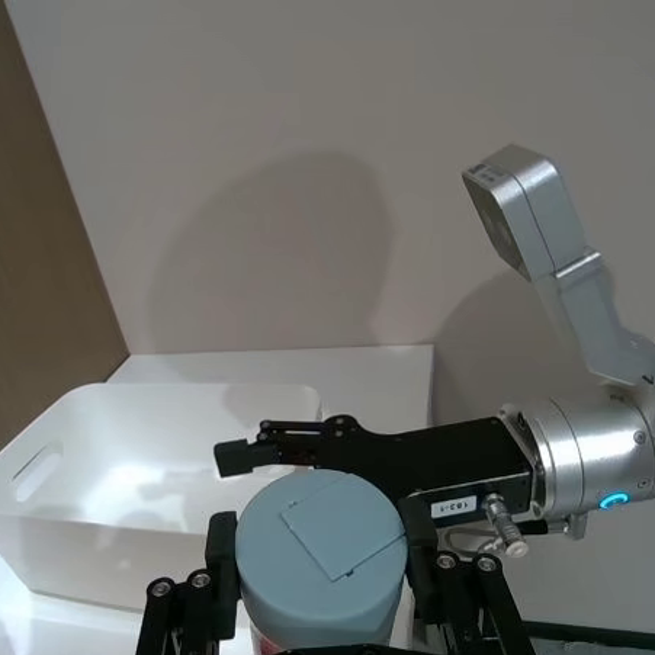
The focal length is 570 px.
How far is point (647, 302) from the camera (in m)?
0.705
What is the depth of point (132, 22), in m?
0.662
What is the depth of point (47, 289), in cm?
76.4
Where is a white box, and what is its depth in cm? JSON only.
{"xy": [98, 501], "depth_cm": 62.8}
